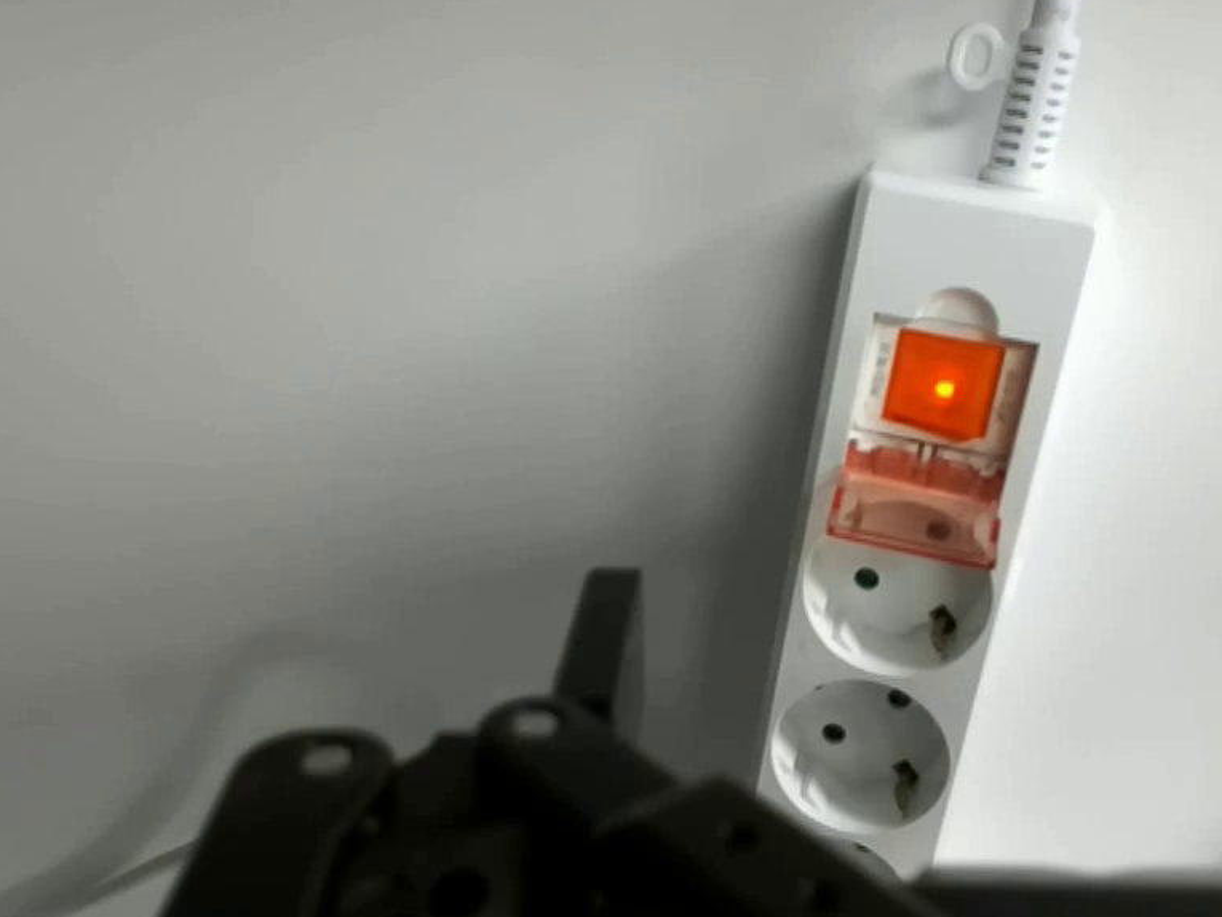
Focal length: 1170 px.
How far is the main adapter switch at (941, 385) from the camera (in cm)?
23.8
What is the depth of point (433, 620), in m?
0.32
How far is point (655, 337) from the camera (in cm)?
27.7
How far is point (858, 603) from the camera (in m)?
0.26
